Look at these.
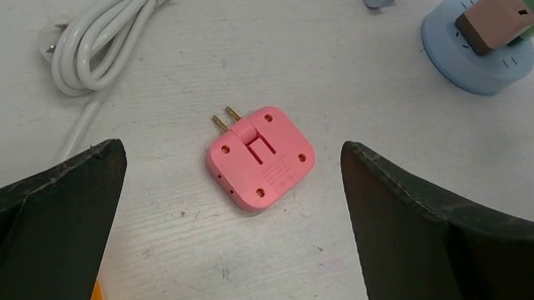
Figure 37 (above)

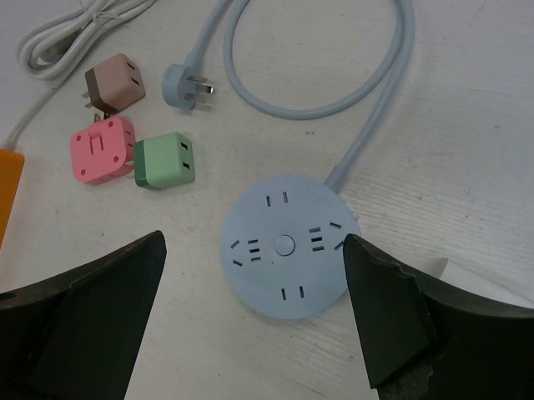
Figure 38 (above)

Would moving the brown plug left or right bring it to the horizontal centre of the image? Right.
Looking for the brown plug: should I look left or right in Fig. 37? Right.
